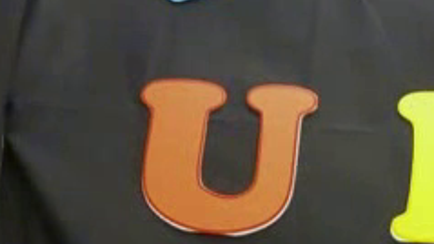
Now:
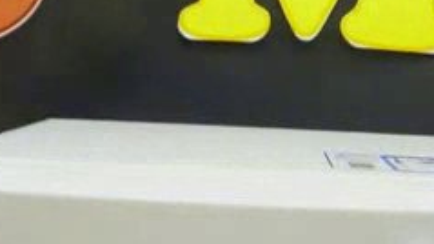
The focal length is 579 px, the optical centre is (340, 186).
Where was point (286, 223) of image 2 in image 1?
out of view
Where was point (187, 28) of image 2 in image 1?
[398, 232]
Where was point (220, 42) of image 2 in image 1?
out of view
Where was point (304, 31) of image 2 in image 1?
out of view
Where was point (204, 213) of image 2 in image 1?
out of view
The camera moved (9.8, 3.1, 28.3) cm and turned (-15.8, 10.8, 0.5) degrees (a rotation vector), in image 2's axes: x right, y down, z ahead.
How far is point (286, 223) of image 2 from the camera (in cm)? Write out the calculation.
In image 1: out of view, so can't triangulate
Estimated depth ≈ 28.6 cm
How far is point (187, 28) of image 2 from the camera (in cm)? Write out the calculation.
In image 1: (398, 232)
Lens distortion: too large to triangulate
Estimated depth ≈ 65.8 cm
